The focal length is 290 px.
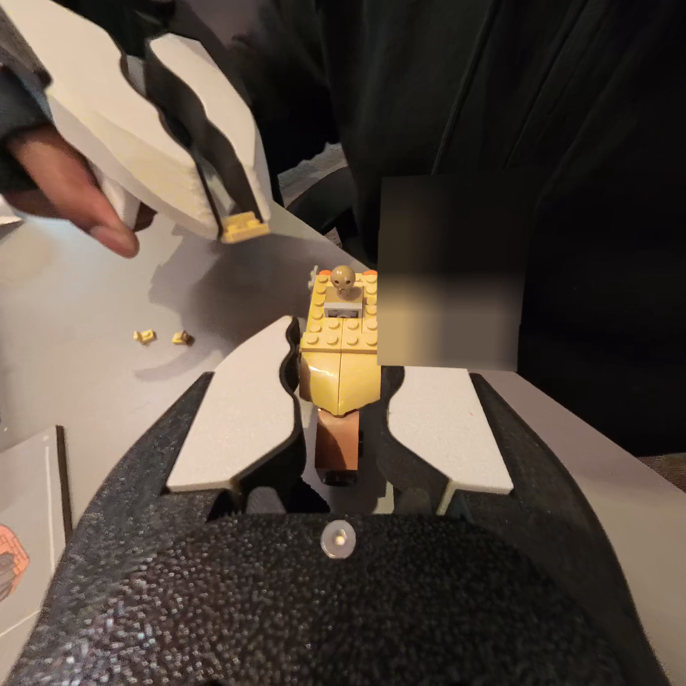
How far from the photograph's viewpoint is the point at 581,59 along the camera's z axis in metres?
0.119

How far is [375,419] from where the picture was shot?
171 millimetres

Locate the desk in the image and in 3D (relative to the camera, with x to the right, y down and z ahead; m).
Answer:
(93, 315), at (-0.202, -0.022, 0.233)

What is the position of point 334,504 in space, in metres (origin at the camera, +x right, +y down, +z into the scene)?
(-0.004, 0.083, 0.148)

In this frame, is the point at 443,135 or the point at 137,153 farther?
the point at 443,135

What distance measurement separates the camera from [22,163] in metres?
0.106

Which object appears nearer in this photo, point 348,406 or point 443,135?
point 348,406

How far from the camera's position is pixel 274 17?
23.3 cm

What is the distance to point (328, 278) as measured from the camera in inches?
5.46

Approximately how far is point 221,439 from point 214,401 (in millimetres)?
14

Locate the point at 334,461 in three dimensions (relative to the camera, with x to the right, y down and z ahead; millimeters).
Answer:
(-3, 44, 106)

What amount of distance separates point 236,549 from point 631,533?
18.2cm

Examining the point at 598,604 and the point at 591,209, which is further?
the point at 591,209

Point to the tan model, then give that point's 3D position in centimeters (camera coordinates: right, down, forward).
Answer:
[339,334], at (-0.1, -0.4, 11.7)

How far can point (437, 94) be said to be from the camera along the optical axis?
0.571 ft

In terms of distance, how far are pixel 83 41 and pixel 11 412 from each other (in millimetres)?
218

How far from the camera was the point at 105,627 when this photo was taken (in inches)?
1.56

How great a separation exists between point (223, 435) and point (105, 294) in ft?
0.830

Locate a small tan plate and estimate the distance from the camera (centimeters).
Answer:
(245, 226), 10.7 centimeters

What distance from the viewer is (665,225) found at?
0.126m
